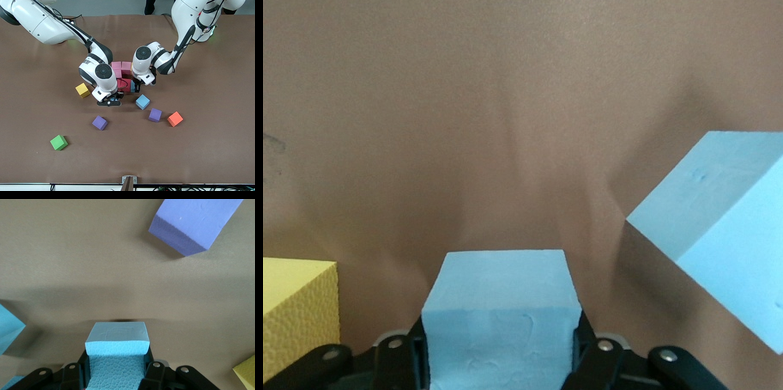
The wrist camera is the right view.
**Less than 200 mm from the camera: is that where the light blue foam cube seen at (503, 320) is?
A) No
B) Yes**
B

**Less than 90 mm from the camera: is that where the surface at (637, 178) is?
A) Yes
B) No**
B

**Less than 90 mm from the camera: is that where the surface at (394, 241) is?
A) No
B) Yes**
A

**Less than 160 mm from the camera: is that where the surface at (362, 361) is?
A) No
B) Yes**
B

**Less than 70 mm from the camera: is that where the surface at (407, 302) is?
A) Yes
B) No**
B

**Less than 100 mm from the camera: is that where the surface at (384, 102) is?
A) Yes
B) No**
B

